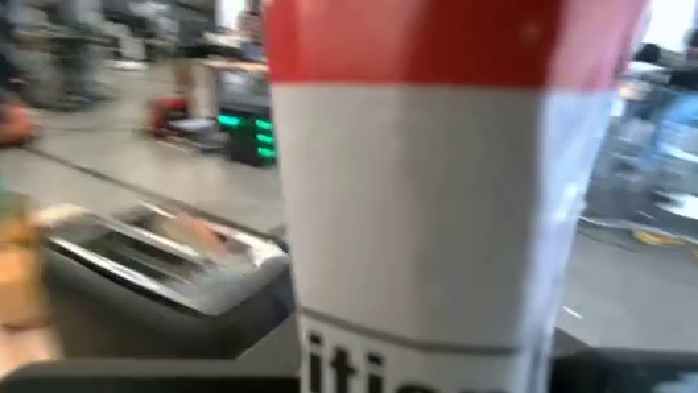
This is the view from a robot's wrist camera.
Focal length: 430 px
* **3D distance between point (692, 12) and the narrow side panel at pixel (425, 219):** 288 cm.
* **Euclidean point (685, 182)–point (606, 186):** 53 cm.
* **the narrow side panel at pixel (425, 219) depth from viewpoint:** 4 cm.
